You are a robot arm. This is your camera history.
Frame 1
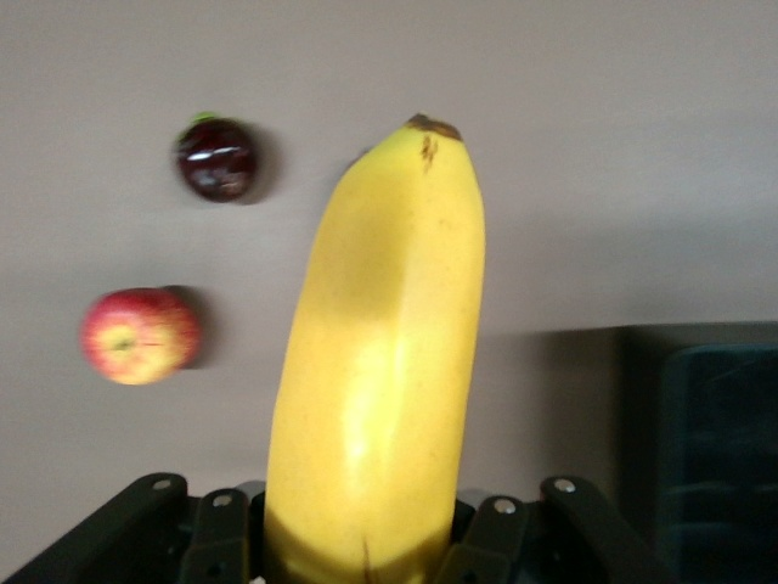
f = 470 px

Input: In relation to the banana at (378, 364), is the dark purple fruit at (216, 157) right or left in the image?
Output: left
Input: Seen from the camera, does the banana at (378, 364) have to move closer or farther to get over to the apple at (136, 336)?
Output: farther
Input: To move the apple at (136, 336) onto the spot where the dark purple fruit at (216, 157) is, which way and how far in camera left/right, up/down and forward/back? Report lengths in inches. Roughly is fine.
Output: 2 to the right; 5 up; 0 back
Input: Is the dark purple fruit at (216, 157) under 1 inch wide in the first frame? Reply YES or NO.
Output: NO
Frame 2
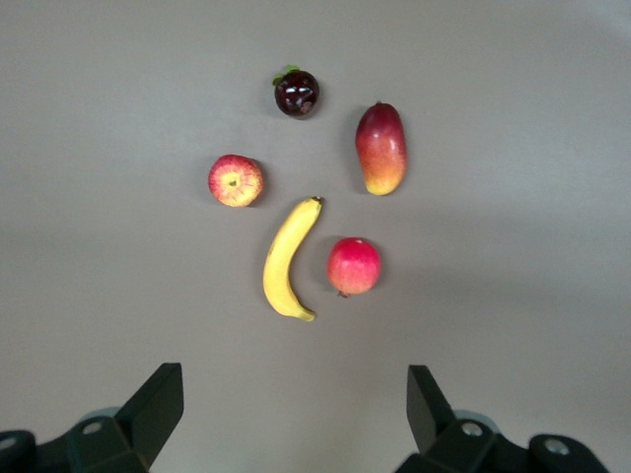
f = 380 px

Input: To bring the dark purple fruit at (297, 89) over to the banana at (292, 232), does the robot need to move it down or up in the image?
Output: down
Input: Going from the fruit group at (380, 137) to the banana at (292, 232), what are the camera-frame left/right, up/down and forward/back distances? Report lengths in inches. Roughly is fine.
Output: 5 to the left; 5 down; 2 forward
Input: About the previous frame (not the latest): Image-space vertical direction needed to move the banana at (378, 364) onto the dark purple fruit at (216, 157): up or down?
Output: up
